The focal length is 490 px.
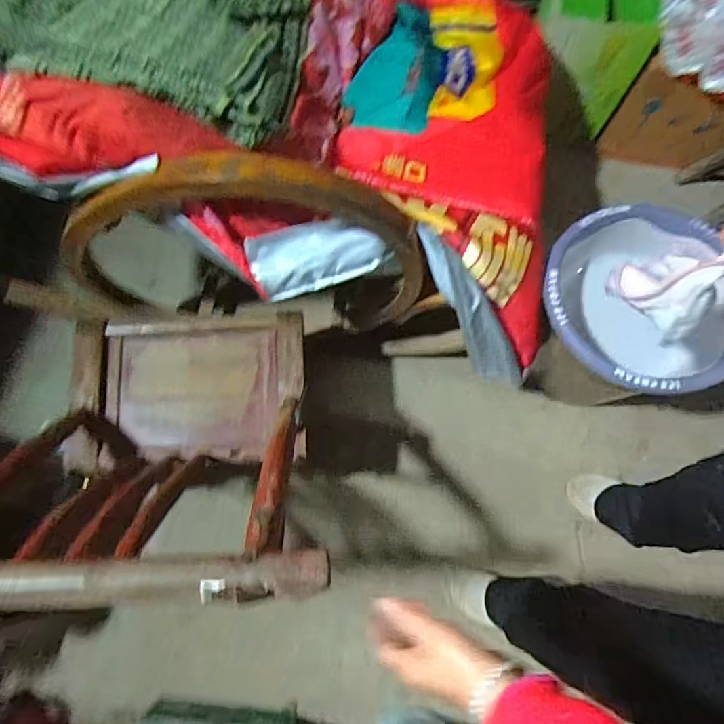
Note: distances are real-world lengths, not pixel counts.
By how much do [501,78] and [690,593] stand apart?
994 millimetres

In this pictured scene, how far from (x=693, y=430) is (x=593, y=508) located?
0.33 metres

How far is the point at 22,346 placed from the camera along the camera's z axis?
1.10m

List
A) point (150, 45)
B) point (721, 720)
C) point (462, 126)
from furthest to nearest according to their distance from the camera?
point (462, 126) → point (150, 45) → point (721, 720)

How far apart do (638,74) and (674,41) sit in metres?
0.08

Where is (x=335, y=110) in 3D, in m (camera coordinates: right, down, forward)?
(-0.049, -0.459, 0.889)

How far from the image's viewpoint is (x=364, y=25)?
36.88 inches

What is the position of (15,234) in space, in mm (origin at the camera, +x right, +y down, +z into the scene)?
(-698, -257, 981)

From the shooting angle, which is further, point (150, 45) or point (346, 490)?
point (346, 490)

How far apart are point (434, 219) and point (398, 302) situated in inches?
6.80

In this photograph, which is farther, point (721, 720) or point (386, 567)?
point (386, 567)

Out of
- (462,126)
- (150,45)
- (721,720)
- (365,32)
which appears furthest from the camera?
(365,32)

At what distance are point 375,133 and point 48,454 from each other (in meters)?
0.75

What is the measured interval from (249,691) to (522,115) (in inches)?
46.32

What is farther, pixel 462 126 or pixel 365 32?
pixel 365 32

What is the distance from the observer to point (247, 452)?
78.3 cm

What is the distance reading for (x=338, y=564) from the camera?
973 mm

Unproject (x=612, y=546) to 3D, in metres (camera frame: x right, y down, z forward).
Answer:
(0.502, 0.369, 0.974)

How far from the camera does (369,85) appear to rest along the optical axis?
90.3 centimetres

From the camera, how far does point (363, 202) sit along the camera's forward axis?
0.61 metres

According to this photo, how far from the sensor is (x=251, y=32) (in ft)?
2.64

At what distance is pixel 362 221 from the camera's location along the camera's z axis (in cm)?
64.6

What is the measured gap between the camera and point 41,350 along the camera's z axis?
3.643 ft
